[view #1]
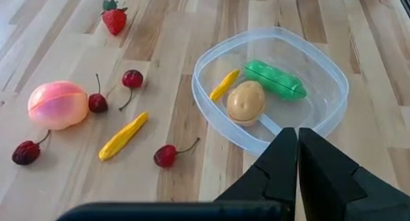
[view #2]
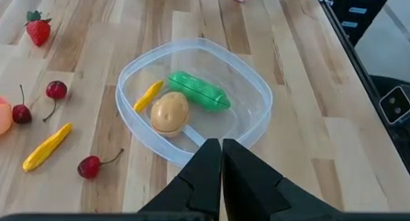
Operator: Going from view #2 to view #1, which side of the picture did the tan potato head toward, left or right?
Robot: right
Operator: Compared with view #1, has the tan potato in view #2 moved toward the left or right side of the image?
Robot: left
